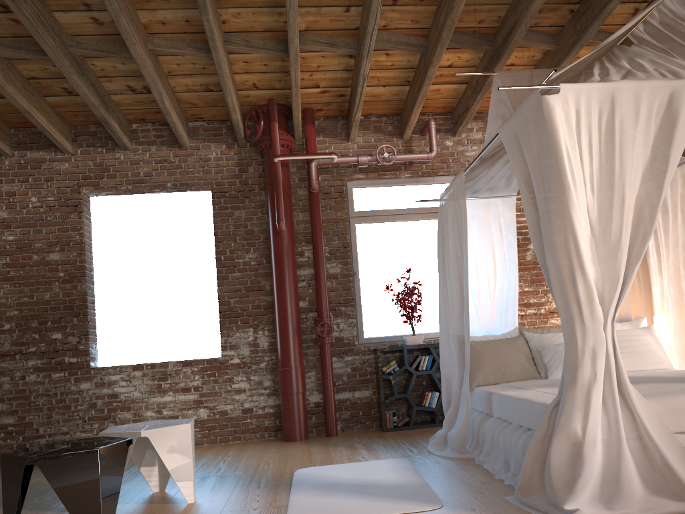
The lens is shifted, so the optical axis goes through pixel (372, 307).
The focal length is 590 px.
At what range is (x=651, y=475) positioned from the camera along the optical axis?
9.17 feet

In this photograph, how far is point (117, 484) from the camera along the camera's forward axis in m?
3.03

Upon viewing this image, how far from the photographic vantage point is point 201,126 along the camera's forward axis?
6.22m

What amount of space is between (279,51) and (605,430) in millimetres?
3867

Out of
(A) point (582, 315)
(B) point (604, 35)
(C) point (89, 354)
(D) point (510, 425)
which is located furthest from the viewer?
(C) point (89, 354)

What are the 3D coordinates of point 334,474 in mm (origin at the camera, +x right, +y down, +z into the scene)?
(-258, 1155, 4106)

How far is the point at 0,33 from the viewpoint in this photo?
4470mm

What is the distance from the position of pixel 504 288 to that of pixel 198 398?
3.24 meters

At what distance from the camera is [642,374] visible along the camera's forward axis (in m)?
4.43

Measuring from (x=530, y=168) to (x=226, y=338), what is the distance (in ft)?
12.8

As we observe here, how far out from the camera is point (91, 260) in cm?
619

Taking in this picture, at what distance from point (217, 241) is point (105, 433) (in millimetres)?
2973

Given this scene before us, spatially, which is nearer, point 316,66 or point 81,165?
point 316,66

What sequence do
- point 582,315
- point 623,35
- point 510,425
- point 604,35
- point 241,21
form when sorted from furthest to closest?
point 604,35 > point 241,21 > point 510,425 > point 623,35 > point 582,315

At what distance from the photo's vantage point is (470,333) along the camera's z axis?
16.6ft

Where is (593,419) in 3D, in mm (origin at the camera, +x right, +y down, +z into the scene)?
(1039, 524, 2765)

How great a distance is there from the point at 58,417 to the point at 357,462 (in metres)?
3.33

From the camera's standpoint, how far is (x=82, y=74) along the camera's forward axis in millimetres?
4823

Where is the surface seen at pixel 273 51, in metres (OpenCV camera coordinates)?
(-0.81, -2.11, 4.84)

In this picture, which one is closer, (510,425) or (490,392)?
(510,425)

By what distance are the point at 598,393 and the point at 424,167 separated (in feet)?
13.7

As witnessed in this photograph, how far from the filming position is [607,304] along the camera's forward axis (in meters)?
2.89

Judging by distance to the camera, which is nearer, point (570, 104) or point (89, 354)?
point (570, 104)
